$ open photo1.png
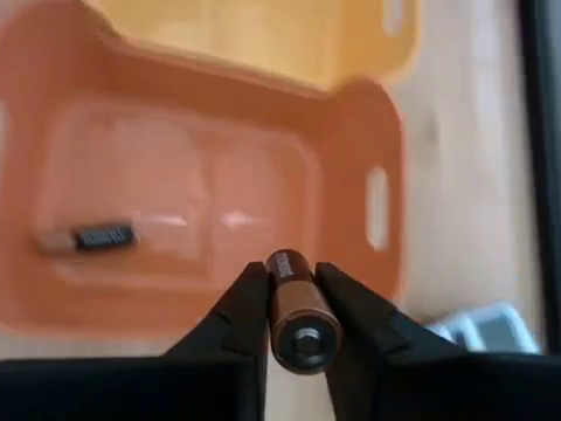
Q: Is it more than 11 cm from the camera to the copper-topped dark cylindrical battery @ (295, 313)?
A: Nope
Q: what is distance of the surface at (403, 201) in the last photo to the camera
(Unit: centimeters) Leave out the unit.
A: 21
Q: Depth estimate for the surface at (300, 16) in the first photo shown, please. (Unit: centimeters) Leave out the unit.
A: 28
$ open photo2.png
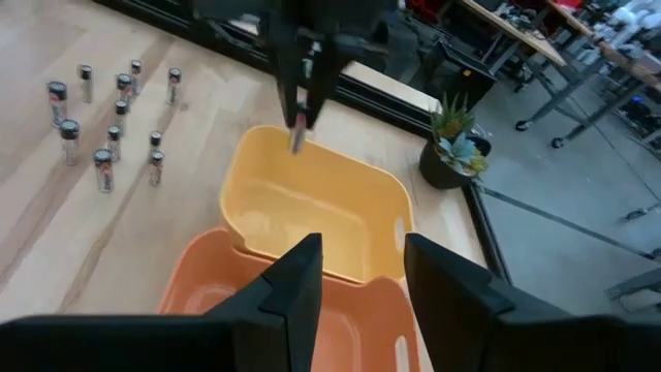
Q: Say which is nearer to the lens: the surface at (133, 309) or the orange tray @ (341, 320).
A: surface at (133, 309)
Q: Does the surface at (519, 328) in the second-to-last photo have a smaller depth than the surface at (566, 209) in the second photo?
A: Yep
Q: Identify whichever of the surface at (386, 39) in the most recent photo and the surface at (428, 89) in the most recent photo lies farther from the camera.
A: surface at (428, 89) in the most recent photo
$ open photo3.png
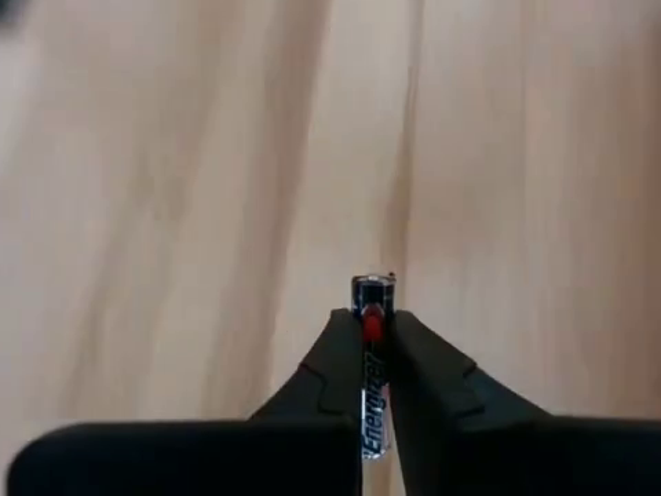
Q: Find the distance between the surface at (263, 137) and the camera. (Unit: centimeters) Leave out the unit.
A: 18
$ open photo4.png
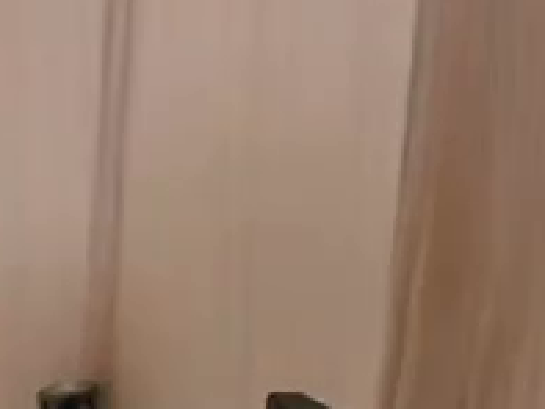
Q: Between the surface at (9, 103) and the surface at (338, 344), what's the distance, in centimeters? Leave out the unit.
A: 7
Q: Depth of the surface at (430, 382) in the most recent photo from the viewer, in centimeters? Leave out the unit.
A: 15
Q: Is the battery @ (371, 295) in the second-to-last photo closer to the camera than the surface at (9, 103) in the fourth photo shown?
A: Yep
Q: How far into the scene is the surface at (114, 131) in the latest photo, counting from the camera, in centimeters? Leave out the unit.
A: 14
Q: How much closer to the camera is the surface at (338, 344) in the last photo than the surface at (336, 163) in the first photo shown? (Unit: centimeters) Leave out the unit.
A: 10
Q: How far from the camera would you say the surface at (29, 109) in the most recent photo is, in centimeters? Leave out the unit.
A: 14
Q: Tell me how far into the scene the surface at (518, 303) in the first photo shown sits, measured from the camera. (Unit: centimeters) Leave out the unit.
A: 35
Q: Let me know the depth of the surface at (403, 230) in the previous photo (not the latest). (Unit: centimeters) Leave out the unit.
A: 17
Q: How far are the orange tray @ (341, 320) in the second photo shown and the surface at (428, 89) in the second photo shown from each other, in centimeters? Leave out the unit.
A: 225
